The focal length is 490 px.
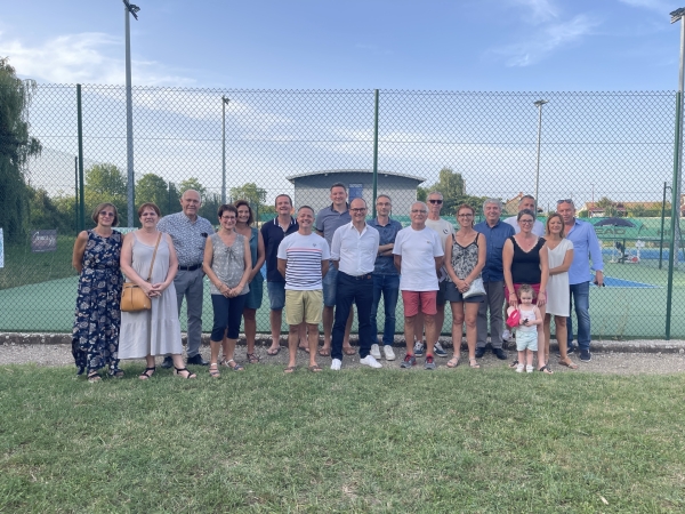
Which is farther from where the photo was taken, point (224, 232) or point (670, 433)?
point (224, 232)

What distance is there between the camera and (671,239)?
6.31 m

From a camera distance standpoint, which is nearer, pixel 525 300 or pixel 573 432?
pixel 573 432

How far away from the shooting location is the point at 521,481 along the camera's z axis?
111 inches

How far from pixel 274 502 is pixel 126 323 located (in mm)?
2673

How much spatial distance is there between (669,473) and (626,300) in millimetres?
7640

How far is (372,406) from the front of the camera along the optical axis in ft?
13.0

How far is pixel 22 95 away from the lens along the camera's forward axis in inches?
450

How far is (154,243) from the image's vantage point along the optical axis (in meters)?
4.64

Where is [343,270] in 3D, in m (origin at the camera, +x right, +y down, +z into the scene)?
(0.01, 0.14, 5.05)

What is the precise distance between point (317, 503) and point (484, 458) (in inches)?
43.9

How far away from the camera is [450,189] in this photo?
621 cm

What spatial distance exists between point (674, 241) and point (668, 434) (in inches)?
152

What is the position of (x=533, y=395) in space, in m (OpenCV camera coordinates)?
(1.62, 1.17, 4.16)

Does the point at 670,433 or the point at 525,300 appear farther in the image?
the point at 525,300

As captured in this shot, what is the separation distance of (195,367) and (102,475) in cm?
219

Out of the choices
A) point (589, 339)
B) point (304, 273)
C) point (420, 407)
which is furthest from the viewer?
point (589, 339)

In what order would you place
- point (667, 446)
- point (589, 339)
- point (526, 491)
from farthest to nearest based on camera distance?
1. point (589, 339)
2. point (667, 446)
3. point (526, 491)

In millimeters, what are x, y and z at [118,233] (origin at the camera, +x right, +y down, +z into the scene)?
(-2164, -226, 4738)

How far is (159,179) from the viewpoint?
6.61m

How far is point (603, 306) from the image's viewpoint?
8.79 meters

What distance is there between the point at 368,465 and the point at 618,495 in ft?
4.54

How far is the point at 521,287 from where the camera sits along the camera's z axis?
5.13 meters
